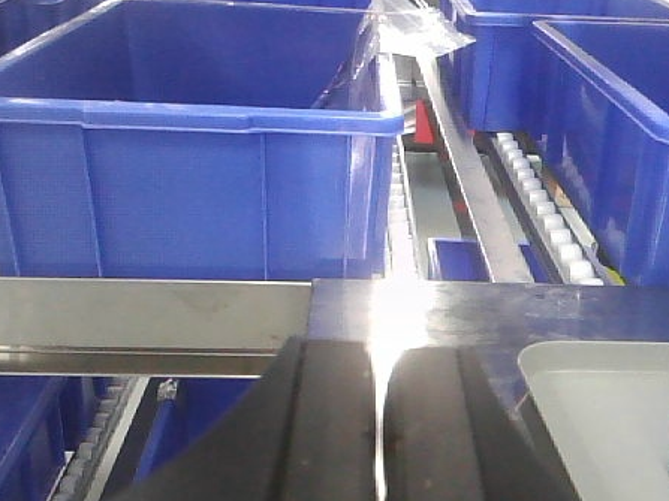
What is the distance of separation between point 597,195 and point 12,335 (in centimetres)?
54.5

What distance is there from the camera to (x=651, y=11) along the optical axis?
3.698ft

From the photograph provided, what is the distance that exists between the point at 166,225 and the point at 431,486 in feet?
1.748

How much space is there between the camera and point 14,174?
22.45 inches

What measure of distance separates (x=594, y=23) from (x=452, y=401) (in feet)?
3.116

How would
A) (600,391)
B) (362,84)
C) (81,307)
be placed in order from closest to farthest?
(600,391), (81,307), (362,84)

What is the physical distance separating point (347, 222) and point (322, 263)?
0.142ft

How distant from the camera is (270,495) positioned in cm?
7.7

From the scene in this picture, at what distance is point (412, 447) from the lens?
0.293ft

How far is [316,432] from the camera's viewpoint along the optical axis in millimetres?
92

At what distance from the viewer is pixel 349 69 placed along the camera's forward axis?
0.901 m

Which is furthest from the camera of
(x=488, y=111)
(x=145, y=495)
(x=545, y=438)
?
(x=488, y=111)

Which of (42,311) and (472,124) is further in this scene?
(472,124)

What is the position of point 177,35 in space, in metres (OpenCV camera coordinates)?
(-0.200, -0.276, 0.945)

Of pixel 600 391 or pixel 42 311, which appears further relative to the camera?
pixel 42 311

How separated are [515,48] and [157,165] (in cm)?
59.0

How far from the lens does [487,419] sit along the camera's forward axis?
96 mm

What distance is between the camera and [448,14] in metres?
1.145

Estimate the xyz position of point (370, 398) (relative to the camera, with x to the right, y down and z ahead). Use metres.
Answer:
(0.005, 0.020, 0.100)

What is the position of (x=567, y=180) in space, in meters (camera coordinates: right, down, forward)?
(0.264, -0.080, 0.826)

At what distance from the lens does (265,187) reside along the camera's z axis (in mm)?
574

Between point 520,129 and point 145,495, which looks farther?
point 520,129

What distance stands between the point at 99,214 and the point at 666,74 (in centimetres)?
74.9
